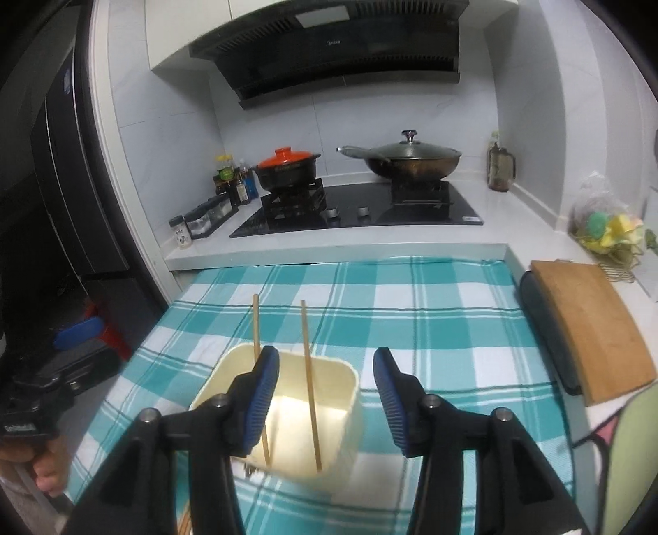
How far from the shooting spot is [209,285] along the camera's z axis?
649 mm

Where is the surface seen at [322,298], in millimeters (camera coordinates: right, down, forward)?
(-5, 28, 521)

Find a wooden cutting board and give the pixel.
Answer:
(592, 325)

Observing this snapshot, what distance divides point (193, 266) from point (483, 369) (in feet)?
2.632

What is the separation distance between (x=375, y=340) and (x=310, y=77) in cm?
92.6

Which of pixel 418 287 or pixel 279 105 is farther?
pixel 279 105

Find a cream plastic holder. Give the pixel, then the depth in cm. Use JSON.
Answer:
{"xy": [288, 428], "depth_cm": 30.7}

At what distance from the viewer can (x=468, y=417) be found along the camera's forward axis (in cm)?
6.9

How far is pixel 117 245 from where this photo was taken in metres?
0.689

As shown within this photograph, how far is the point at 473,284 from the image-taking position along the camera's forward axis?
0.464m

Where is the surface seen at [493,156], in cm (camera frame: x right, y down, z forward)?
(64.4, -49.0, 71.4)

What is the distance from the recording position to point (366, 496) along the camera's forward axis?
21.5 centimetres

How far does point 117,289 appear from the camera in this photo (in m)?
0.870

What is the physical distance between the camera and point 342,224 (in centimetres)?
66.2

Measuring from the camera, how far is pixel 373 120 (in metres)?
0.849

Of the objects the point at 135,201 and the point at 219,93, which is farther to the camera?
the point at 219,93

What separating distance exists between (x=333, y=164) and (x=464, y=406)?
101.3 cm

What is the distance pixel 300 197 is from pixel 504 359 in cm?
74.3
